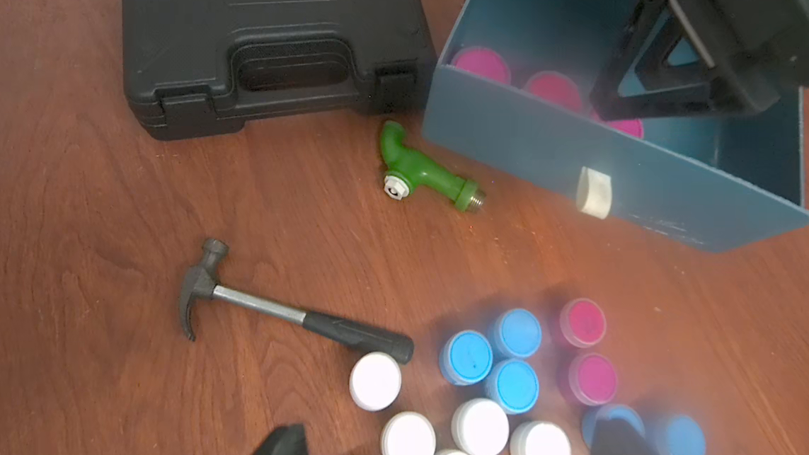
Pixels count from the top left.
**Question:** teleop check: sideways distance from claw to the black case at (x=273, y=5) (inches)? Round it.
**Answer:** 6 in left

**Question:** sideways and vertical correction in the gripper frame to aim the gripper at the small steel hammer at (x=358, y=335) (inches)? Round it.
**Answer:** 3 in left, 7 in down

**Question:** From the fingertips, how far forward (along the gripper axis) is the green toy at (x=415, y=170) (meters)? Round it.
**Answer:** 0.29 m

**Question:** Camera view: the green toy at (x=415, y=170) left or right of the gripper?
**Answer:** Left

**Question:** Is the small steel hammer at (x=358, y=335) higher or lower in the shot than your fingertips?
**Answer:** Higher

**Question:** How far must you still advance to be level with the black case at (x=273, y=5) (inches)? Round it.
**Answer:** 13 in

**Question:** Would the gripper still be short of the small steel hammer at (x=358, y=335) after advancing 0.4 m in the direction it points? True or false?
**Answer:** False

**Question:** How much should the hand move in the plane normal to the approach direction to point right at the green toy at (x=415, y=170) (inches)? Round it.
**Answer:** 1 in left, 4 in down

